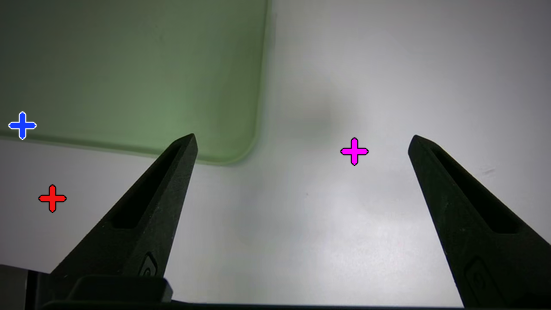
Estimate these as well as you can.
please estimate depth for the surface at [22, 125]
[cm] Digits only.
29.9
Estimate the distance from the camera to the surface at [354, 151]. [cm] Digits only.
24.8
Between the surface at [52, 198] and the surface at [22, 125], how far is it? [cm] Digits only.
8.6
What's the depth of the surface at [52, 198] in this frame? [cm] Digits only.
29.7
